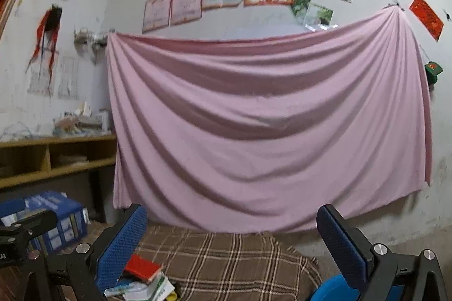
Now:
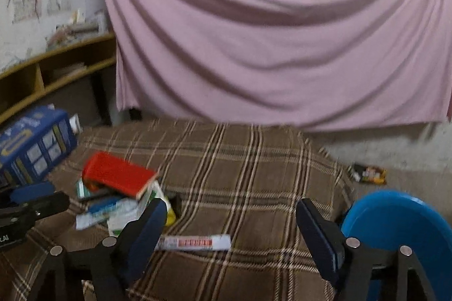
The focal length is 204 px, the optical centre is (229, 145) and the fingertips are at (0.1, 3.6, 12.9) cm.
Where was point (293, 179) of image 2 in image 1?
[265, 271]
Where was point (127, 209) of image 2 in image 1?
[139, 289]
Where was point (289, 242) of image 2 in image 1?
out of view
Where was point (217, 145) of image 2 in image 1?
[207, 248]
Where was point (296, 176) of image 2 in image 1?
[267, 268]
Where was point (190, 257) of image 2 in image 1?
out of view
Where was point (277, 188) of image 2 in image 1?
[252, 277]
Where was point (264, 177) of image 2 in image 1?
[243, 270]
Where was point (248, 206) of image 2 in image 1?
[231, 290]
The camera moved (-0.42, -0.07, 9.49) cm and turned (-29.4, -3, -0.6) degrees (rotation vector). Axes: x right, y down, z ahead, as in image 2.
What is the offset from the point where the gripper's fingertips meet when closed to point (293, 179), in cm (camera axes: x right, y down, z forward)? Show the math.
Match in image 1: (265, 271)
Lens distortion: too large to triangulate
Estimated depth ~ 21.6 cm
Right of the camera ~ 7.2 cm
Down from the camera ~ 3.8 cm
Offset = (right, down, depth) - fingertips = (7.2, 3.8, 21.6) - (0.1, 3.6, 12.9) = (7.1, 0.2, 8.7) cm
Between the fingers? no
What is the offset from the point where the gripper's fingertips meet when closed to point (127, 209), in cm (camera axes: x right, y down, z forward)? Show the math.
Match in image 1: (139, 289)
Lens distortion: too large to triangulate
Estimated depth ~ 18.9 cm
Right of the camera ~ -10.7 cm
Down from the camera ~ 6.8 cm
Offset = (right, down, depth) - fingertips = (-10.7, 6.8, 18.9) - (0.1, 3.6, 12.9) = (-10.8, 3.2, 6.0) cm
Between the fingers? no
